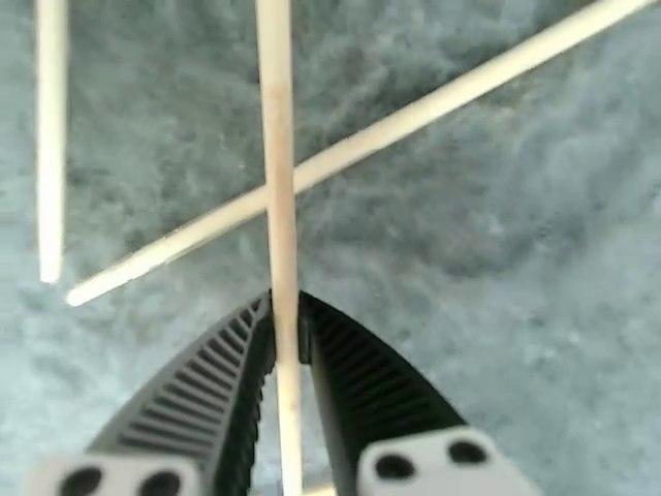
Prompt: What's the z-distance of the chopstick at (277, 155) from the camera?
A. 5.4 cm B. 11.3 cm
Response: B. 11.3 cm

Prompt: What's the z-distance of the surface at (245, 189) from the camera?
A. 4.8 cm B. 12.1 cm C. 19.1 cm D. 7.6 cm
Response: B. 12.1 cm

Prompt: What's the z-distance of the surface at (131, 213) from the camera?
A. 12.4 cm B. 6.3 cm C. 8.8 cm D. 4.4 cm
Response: A. 12.4 cm

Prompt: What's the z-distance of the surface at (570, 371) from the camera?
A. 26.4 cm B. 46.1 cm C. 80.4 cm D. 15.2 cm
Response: D. 15.2 cm

